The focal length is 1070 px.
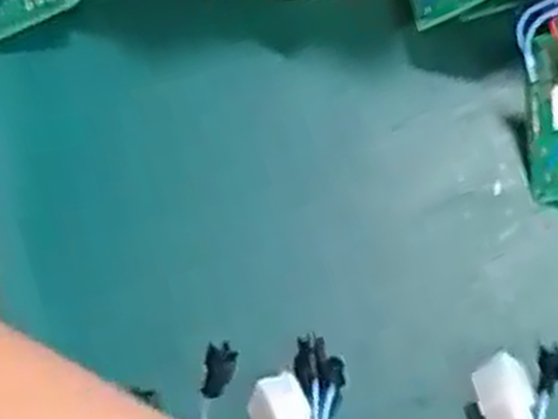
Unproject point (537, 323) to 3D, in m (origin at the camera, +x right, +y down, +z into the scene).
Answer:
(0.101, 0.045, 0.406)

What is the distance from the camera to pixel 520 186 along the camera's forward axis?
447mm

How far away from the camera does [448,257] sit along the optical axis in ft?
1.44

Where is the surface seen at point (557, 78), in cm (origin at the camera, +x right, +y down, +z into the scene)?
(12.2, -5.8, 45.5)

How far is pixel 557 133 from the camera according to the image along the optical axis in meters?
0.45

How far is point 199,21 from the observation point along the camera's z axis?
52.9 cm

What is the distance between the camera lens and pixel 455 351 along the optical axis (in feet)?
1.31

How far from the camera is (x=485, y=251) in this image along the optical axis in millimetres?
431

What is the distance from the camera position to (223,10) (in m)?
0.53

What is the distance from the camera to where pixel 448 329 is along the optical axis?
41.2cm

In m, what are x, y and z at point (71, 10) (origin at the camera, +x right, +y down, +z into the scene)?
(-0.094, -0.091, 0.511)

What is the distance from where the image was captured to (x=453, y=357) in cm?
39.8
